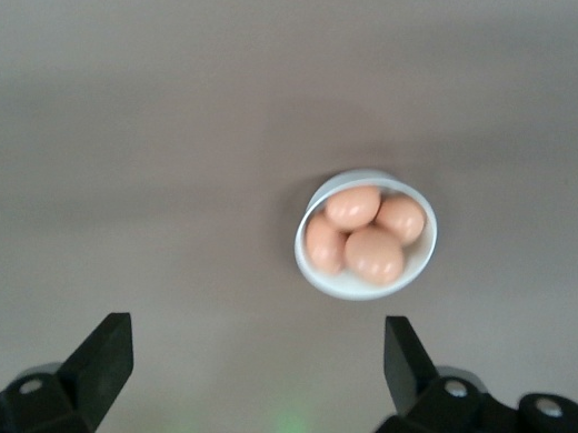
gripper advance to level with the bowl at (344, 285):
21.9 cm
fingertips to the tan egg at (372, 250):
19.6 cm
side shift to align with the bowl:
6.1 cm right
